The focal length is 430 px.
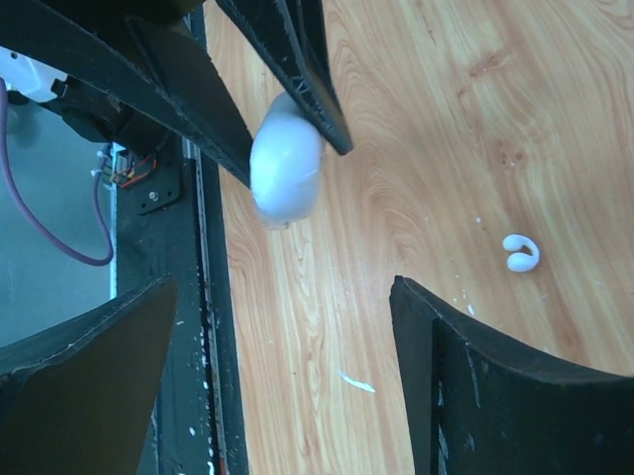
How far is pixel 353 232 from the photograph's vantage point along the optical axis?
38.7cm

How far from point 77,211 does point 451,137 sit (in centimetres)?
47.9

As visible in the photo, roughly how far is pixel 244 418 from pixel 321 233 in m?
0.180

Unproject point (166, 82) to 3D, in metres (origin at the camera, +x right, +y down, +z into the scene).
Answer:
(-0.049, -0.050, 0.137)

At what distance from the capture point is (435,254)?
35.1 centimetres

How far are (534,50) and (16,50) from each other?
37.6cm

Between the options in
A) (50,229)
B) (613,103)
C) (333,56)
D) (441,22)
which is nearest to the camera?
(613,103)

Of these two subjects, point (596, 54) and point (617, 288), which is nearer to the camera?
point (617, 288)

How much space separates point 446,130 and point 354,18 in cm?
17.3

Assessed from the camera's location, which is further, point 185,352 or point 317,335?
point 185,352

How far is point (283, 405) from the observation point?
14.59 inches

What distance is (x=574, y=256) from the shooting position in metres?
0.310

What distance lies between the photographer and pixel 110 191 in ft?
1.785

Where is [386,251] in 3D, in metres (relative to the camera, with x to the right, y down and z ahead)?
(0.058, 0.012, 0.369)

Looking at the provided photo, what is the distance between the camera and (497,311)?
1.053 ft

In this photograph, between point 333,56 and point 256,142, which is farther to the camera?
point 333,56

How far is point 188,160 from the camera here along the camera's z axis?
0.500 m

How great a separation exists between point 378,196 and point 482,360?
1.037 ft

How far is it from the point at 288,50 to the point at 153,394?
0.363 ft

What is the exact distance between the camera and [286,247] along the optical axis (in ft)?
1.352

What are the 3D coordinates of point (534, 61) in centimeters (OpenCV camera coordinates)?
(17.8, -14.4, 36.0)

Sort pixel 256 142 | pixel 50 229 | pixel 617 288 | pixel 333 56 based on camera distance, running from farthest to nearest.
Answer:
pixel 50 229 → pixel 333 56 → pixel 617 288 → pixel 256 142

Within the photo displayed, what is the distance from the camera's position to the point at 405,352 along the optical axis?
0.125m
